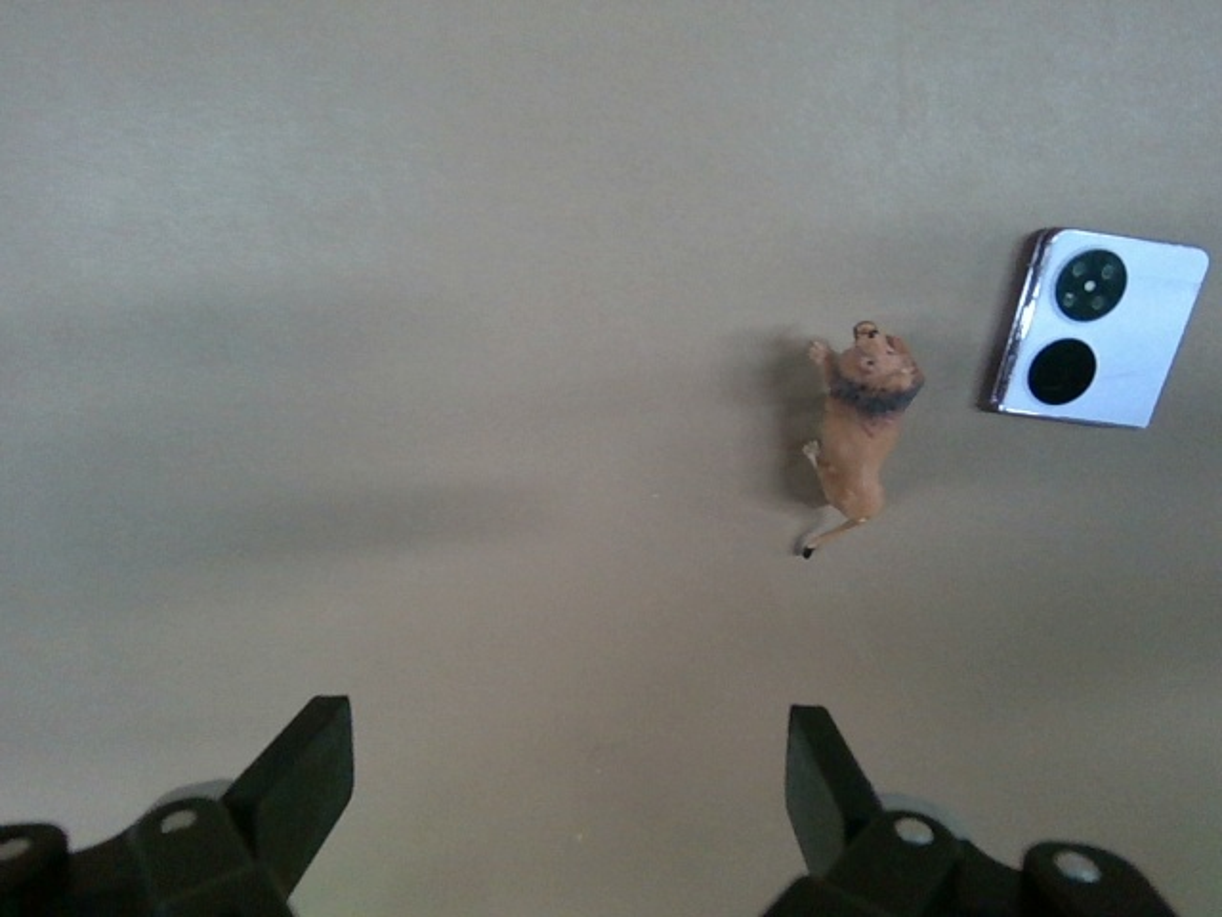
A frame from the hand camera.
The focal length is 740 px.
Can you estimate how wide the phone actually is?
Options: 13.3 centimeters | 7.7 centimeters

7.7 centimeters

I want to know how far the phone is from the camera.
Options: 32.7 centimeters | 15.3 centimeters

32.7 centimeters

